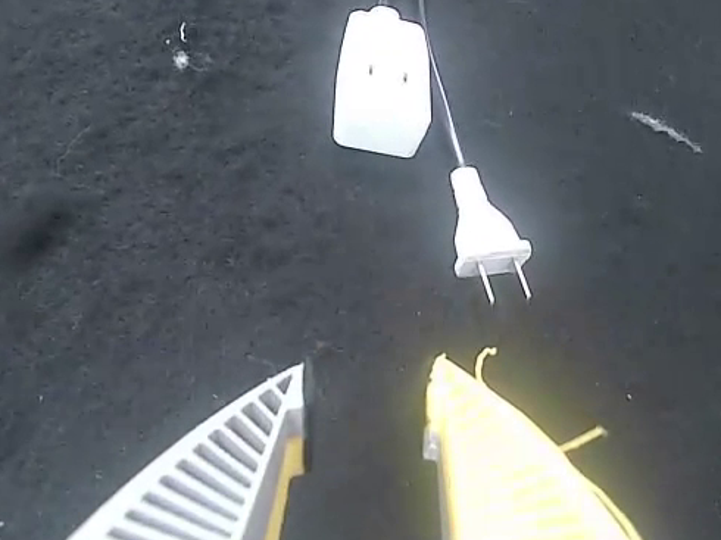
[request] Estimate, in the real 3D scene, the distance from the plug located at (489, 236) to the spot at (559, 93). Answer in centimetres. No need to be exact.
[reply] Roughly 9 cm
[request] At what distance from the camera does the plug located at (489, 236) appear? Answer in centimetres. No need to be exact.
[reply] Roughly 22 cm
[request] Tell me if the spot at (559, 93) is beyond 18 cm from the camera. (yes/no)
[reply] Yes
